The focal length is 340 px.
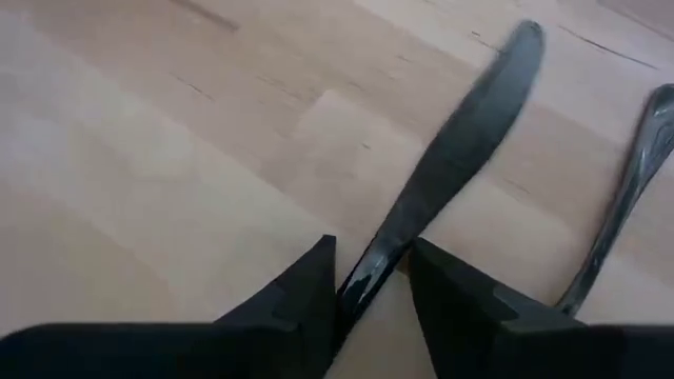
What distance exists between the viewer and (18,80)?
0.118 m

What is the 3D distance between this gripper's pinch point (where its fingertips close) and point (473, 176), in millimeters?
42

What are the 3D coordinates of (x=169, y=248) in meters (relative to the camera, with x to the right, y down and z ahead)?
(-0.051, 0.017, 0.102)

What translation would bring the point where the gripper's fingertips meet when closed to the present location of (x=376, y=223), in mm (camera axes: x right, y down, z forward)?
(1, -8, -2)

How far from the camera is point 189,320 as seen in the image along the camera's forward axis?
0.097m

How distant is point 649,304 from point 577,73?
3.30 inches

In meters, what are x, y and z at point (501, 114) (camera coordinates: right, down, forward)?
(0.058, -0.028, 0.121)

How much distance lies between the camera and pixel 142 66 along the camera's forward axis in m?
0.122

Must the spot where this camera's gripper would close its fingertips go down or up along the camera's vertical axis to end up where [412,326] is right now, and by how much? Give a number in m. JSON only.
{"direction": "down", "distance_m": 0.021}

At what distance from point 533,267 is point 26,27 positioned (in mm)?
195

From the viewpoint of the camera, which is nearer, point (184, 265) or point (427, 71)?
point (184, 265)

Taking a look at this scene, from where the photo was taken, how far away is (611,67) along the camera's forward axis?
0.131m

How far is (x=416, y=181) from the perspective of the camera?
0.369 feet

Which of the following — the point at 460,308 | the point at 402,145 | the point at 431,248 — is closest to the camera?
the point at 460,308

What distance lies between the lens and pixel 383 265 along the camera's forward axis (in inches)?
4.08

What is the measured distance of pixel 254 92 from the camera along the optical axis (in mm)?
120

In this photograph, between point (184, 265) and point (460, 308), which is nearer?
point (460, 308)

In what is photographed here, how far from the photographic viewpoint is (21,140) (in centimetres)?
11.1

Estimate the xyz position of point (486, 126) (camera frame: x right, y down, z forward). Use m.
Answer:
(0.052, -0.023, 0.120)

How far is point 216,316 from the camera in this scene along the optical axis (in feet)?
0.319

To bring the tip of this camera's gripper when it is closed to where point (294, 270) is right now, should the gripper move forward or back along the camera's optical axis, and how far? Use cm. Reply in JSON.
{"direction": "back", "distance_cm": 3.0}

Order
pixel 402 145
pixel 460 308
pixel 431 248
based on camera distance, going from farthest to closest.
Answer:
pixel 402 145 > pixel 431 248 > pixel 460 308

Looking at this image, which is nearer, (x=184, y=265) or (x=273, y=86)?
(x=184, y=265)

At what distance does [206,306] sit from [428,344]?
6.2 centimetres

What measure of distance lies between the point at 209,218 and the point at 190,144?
0.027 metres

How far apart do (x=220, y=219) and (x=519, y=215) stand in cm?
9.6

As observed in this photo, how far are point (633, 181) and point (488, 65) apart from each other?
63 mm
